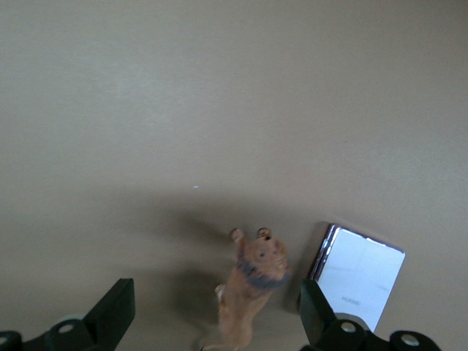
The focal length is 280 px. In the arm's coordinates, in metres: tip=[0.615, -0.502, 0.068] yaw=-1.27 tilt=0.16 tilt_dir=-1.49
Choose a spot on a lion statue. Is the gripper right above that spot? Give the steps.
Lion statue: pixel (252, 284)
Where the gripper would land: (209, 240)
Gap right in the image ≈ 0.022 m
Gap up in the image ≈ -0.005 m
Image right, in the arm's axes = (cos(yaw), sin(yaw)) = (cos(-1.27), sin(-1.27)) = (0.296, -0.955)
Image up, in the arm's axes = (-sin(yaw), cos(yaw)) = (0.955, 0.296)
Move = gap right · image right + gap up · image up = 0.022 · (0.296, -0.955) + (-0.005) · (0.955, 0.296) = (0.002, -0.022) m
Goal = tip + move = (0.615, -0.502) + (0.002, -0.022) = (0.617, -0.524) m
Length of the move = √(0.002² + (-0.022)²) = 0.022 m
Lined up (within 0.02 m)? 0.022 ≥ 0.02, so no
